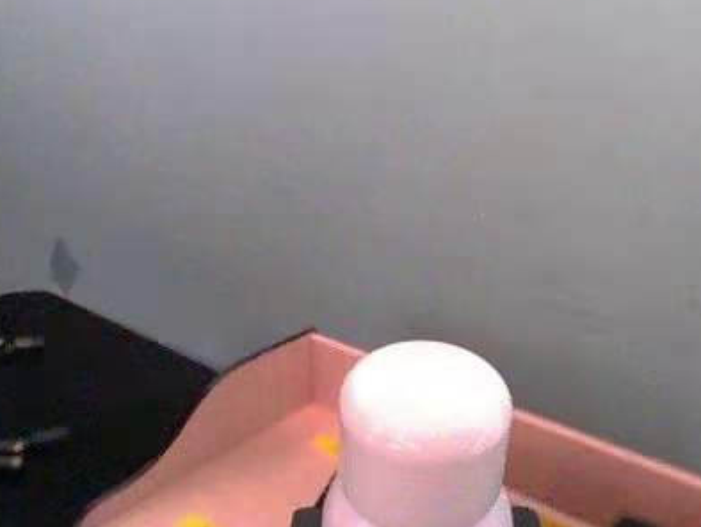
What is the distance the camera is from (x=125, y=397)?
26.25 inches

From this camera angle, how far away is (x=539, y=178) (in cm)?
43.6

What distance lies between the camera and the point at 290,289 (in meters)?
0.617

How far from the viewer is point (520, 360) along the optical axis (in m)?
0.480

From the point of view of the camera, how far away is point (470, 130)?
459mm

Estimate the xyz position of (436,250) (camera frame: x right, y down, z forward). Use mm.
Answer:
(62, -9, 503)

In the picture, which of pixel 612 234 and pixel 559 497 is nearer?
pixel 559 497

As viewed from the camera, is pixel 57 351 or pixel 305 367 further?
pixel 57 351

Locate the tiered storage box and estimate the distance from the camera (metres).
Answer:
[175, 510], 0.386 metres

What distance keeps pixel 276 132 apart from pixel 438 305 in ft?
0.636

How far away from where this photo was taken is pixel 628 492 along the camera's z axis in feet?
1.119

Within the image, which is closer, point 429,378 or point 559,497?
point 429,378

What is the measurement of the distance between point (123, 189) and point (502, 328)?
44.7 cm

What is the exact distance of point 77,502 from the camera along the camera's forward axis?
1.709ft

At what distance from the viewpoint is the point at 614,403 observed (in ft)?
1.445

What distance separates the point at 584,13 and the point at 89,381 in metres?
0.552

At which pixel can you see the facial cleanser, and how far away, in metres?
(422, 501), 0.122 metres

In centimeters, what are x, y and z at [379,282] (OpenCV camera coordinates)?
(2.3, 1.5, 54.6)

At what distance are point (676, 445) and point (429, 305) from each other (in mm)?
194
